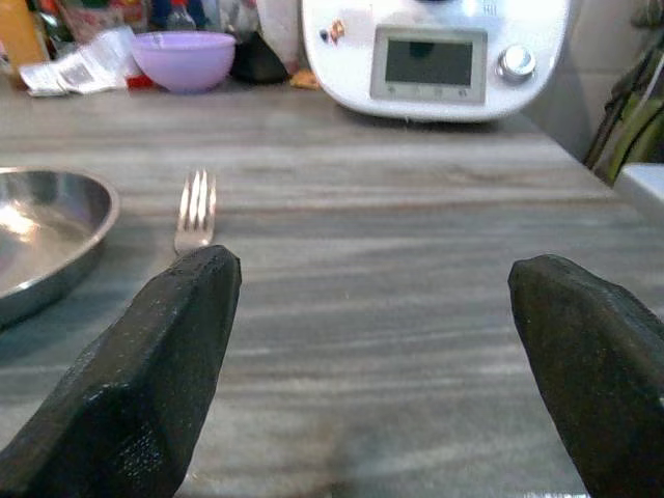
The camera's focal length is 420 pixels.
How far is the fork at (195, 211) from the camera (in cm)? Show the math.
Actual size ≈ 2.6 cm
Edges: (179, 209), (215, 214)
Size in the image = √((215 − 179)² + (214 − 209)²) = 36 px
Distance = focal length × actual size ÷ size in the image = 420 × 2.6 ÷ 36 = 30.3 cm
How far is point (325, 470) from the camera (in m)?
0.146
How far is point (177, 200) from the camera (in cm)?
30.7
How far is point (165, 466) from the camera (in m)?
0.065
